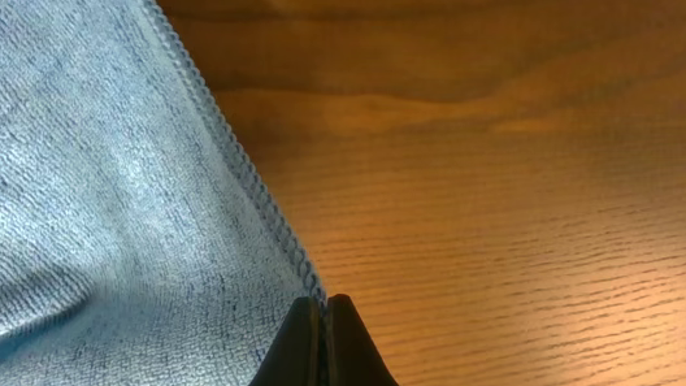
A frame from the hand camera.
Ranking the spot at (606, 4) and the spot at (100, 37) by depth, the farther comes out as the spot at (606, 4).
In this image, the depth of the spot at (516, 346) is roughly 21.7 centimetres.
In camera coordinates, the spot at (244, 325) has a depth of 15.7 centimetres.
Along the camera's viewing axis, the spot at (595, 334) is 22.9 centimetres out.
